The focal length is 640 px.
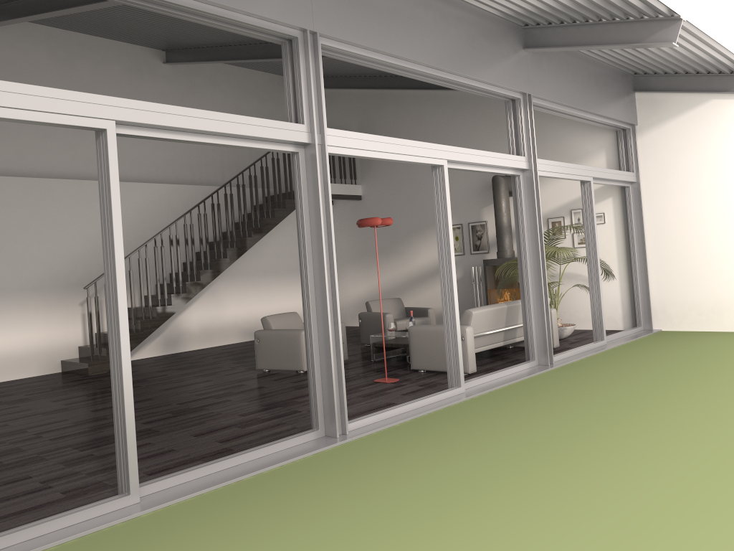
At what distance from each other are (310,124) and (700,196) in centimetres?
661

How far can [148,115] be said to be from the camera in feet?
12.6

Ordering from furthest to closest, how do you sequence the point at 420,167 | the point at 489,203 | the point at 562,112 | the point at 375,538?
the point at 420,167 > the point at 489,203 > the point at 562,112 > the point at 375,538

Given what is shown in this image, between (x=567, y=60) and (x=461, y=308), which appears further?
(x=461, y=308)

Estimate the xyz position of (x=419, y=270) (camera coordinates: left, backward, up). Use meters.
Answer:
(-1.03, -12.47, -0.39)

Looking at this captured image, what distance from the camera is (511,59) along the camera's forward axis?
22.7 ft

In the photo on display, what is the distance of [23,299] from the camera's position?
9.47 meters

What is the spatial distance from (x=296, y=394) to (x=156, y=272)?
4409 mm

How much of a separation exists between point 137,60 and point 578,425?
10782 mm

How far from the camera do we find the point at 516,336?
7.84 m

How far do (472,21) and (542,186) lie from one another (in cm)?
475

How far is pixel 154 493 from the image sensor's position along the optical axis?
376cm

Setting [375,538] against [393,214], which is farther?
[393,214]

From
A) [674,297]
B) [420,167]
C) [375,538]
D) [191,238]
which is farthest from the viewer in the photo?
[420,167]

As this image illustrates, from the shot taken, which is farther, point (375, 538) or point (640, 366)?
point (640, 366)

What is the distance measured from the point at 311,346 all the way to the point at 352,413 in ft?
3.53

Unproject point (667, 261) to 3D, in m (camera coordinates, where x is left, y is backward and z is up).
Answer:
(-4.39, -9.28, -0.15)

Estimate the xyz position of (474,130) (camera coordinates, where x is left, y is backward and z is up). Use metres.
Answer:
(-1.94, -11.49, 2.18)

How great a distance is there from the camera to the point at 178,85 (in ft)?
41.8

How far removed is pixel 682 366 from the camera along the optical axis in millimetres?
6513

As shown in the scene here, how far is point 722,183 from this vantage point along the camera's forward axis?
8.75 metres

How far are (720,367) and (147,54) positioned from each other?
433 inches

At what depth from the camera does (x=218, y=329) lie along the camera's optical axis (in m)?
11.9
